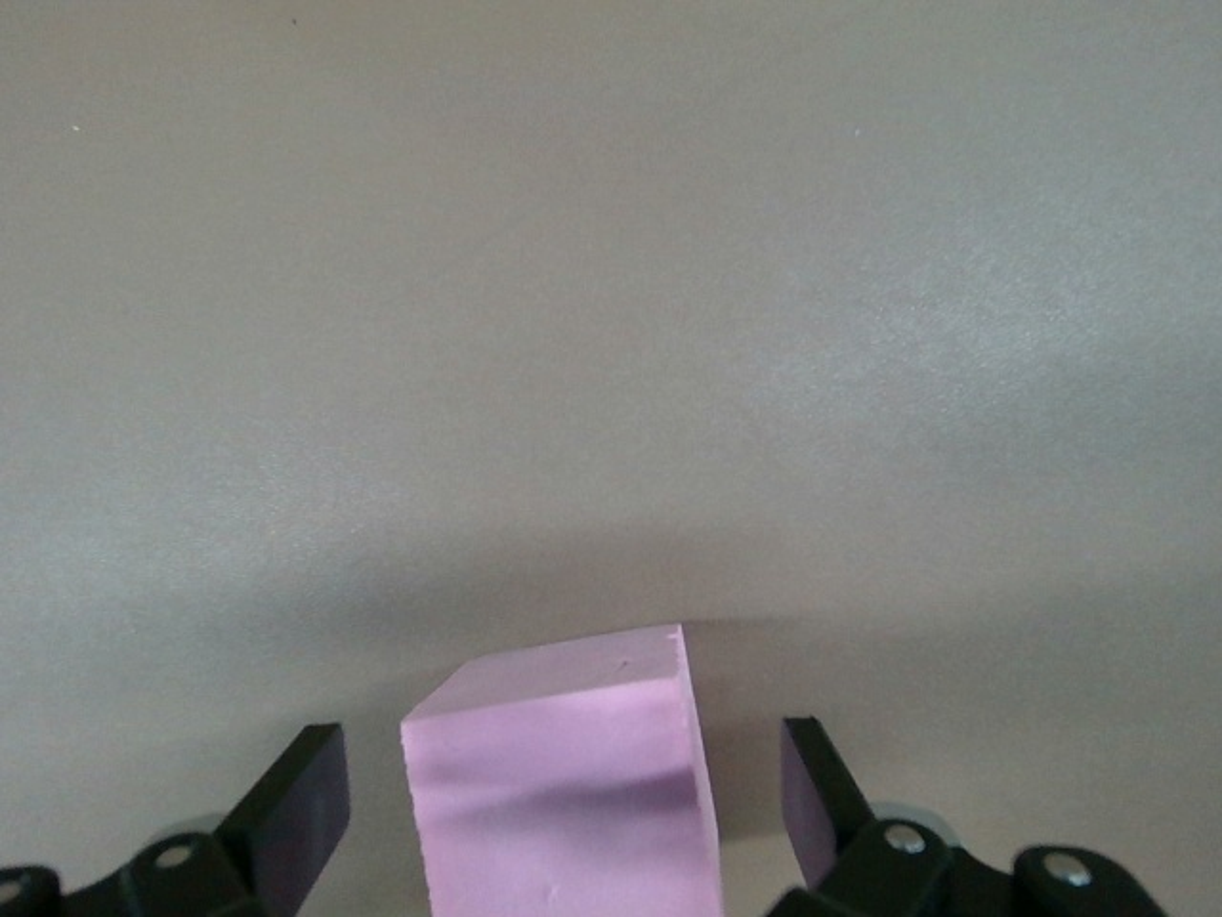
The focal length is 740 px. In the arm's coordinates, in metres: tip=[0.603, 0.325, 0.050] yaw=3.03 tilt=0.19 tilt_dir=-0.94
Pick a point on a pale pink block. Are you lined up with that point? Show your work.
Pale pink block: at (566, 784)
Going straight down, the gripper lands at: (567, 730)
Offset right in the image ≈ 0.004 m
Offset up in the image ≈ -0.006 m
Image right, in the arm's axes = (cos(yaw), sin(yaw)) = (cos(3.03), sin(3.03)) = (-0.994, 0.111)
Image up, in the arm's axes = (-sin(yaw), cos(yaw)) = (-0.111, -0.994)
Move = offset right * image right + offset up * image up = 0.004 * (-0.994, 0.111) + (-0.006) * (-0.111, -0.994) = (-0.003, 0.006) m
New position = tip + move = (0.603, 0.325) + (-0.003, 0.006) = (0.600, 0.331) m
Distance to move = sqrt((-0.003)^2 + 0.006^2) = 0.007 m
Lined up (within 0.02 m)? 0.007 < 0.02, so yes
